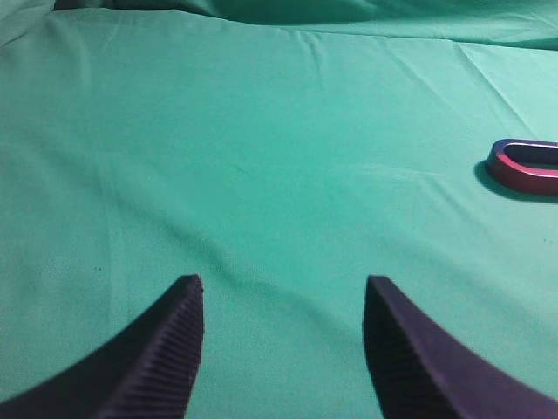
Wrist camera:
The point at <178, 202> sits 0.300 meters from the camera.
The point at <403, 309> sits 0.097 meters from the camera.
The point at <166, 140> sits 0.356 meters from the camera.
